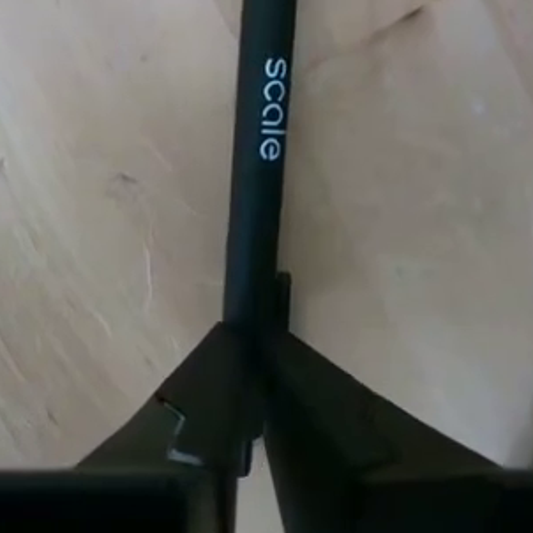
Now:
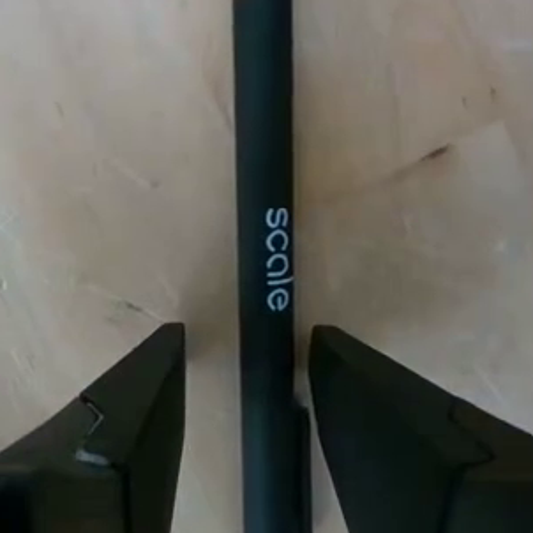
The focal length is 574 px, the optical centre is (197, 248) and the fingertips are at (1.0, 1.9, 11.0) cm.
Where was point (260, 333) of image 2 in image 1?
[249, 191]
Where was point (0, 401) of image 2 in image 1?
[3, 280]
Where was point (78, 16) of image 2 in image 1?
out of view
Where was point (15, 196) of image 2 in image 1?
[13, 76]
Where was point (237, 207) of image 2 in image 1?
[239, 60]
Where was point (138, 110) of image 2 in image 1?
out of view
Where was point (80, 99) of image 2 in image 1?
out of view
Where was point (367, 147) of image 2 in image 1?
[346, 7]
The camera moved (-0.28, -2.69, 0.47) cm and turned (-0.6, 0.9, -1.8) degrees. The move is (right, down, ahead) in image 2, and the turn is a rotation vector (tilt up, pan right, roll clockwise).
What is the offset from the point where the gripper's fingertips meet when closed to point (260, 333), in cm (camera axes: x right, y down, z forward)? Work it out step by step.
In image 1: (249, 191)
Lens distortion: small
Corrected for the turn = (249, 191) rotated by (0.6, -0.9, 1.8) degrees = (242, 187)
Parallax in y = 187 - 333 = -146 px
Pixels from centre = 187 - 248 = -61 px
Depth = (focal length * move down - pixels from centre * move ahead) / parallax = (574 * (-2.69) - (-61) * 0.47) / (-146) = (-1544.06 - (-28.67)) / (-146) = -1515.39 / (-146) = 10.4 cm
Right of the camera = (x - centre x) * depth / focal length = (260 - 197) * 10.4 / 574 = 1.1 cm
Down from the camera = (y - centre y) * depth / focal length = (333 - 248) * 10.4 / 574 = 1.5 cm
From the fingertips = (right, down, depth) - fingertips = (1.1, 1.5, 10.4) - (1.0, 1.9, 11.0) = (0.1, -0.4, -0.6) cm
Would closing now pinch that exact spot? yes
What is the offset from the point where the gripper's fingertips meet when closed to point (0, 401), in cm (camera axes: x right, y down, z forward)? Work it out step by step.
In image 1: (3, 280)
Lens distortion: small
Corrected for the turn = (3, 280) rotated by (0.6, -0.9, 1.8) degrees = (-8, 268)
Parallax in y = 268 - 401 = -133 px
Pixels from centre = 268 - 248 = 20 px
Depth = (focal length * move down - pixels from centre * move ahead) / parallax = (574 * (-2.69) - 20 * 0.47) / (-133) = (-1544.06 - 9.4) / (-133) = -1553.46 / (-133) = 11.7 cm
Right of the camera = (x - centre x) * depth / focal length = (0 - 197) * 11.7 / 574 = -4.0 cm
Down from the camera = (y - centre y) * depth / focal length = (401 - 248) * 11.7 / 574 = 3.1 cm
From the fingertips = (right, down, depth) - fingertips = (-4.0, 3.1, 11.7) - (1.0, 1.9, 11.0) = (-5.0, 1.2, 0.7) cm
Would closing now pinch that exact spot? no
